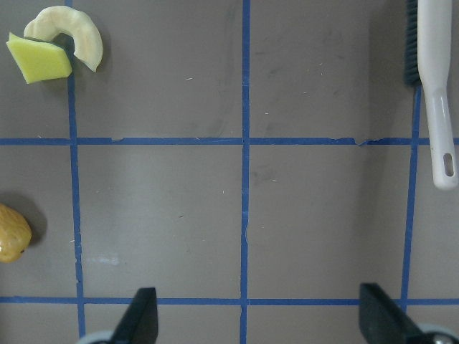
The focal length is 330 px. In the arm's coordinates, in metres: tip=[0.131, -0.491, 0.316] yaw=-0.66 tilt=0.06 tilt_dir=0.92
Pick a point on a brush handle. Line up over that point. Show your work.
Brush handle: at (434, 12)
Going straight down, the gripper lands at: (241, 203)
Error right in the image ≈ 0.232 m
Error up in the image ≈ 0.232 m
Image right, in the arm's axes = (cos(yaw), sin(yaw)) = (cos(-0.66), sin(-0.66)) = (0.790, -0.613)
Image up, in the arm's axes = (-sin(yaw), cos(yaw)) = (0.613, 0.790)
Move = error right × image right + error up × image up = 0.232 × (0.790, -0.613) + 0.232 × (0.613, 0.790) = (0.325, 0.041) m
New position = tip + move = (0.131, -0.491) + (0.325, 0.041) = (0.456, -0.450) m
Length of the move = √(0.325² + 0.041²) = 0.328 m
Lined up before moving (within 0.02 m)? 0.328 ≥ 0.02, so no
